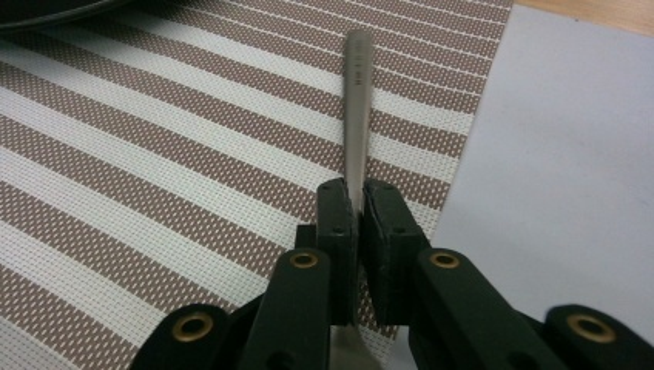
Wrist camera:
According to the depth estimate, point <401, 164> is 0.125 m from the camera.
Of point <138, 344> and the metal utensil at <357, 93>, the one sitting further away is the metal utensil at <357, 93>.
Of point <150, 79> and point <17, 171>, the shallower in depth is point <17, 171>.
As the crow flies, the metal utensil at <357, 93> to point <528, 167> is 0.070 m.
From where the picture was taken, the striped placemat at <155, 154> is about 0.127 m away.
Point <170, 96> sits 0.141 m from the camera.
